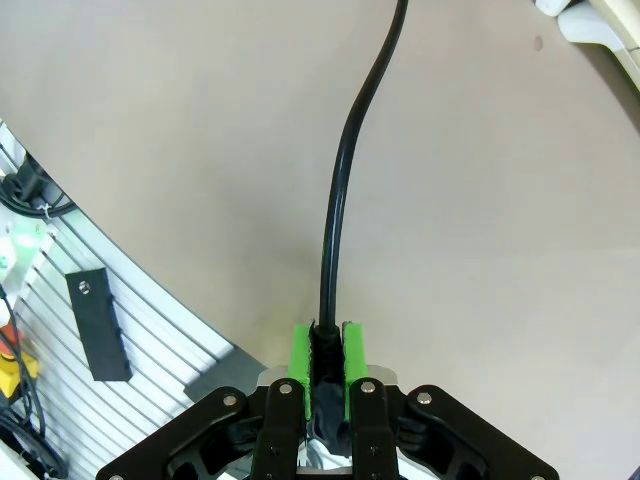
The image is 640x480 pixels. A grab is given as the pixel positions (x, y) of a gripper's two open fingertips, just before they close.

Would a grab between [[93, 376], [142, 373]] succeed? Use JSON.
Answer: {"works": false, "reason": "off_balance"}

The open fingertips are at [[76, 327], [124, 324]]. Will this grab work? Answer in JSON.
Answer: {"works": true}

